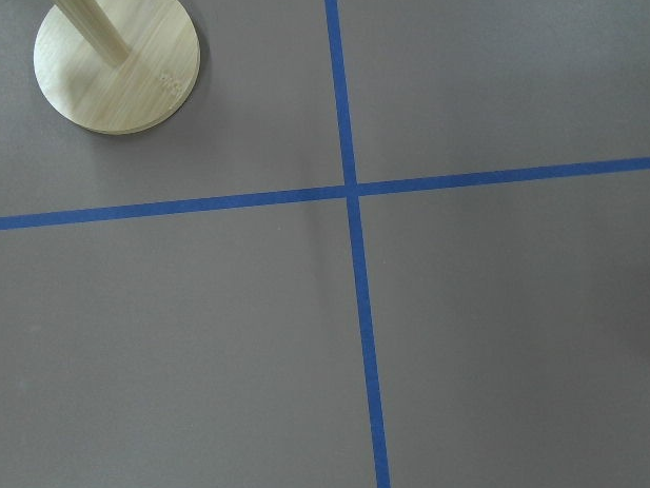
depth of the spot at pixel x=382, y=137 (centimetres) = 39.5
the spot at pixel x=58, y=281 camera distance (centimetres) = 37.6
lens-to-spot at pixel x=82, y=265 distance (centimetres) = 37.8
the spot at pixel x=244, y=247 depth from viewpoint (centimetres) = 38.3
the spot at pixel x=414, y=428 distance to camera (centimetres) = 37.3
